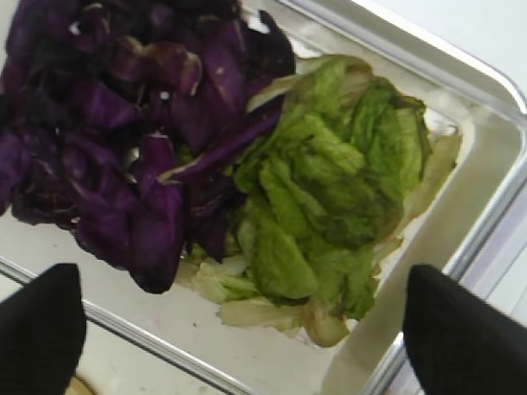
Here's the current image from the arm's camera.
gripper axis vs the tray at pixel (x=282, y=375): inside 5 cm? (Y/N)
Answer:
N
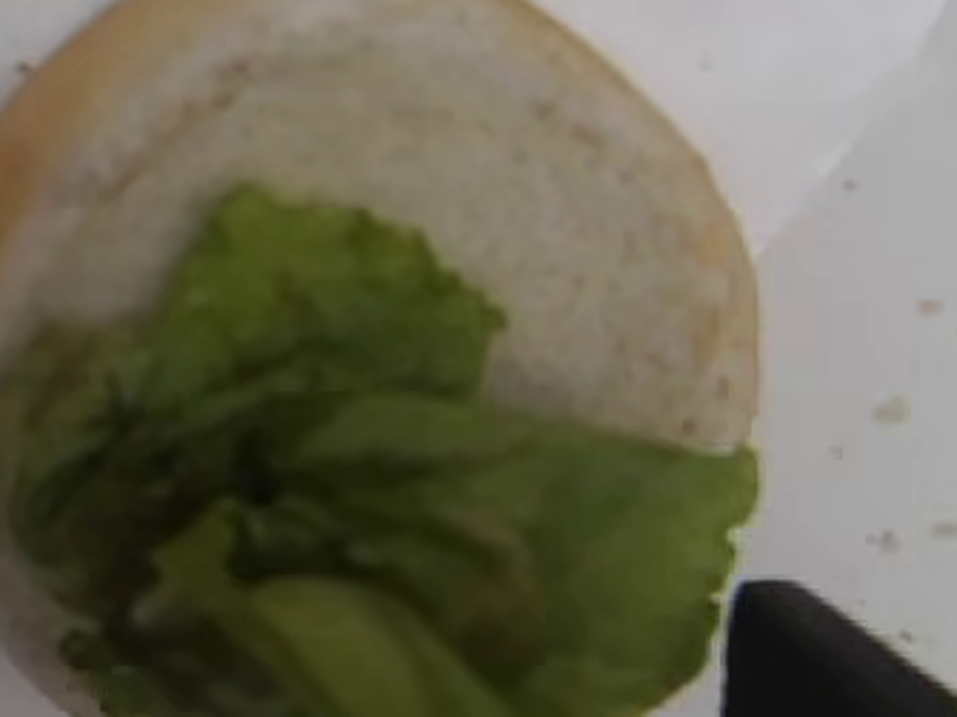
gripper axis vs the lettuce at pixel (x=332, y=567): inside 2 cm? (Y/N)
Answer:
Y
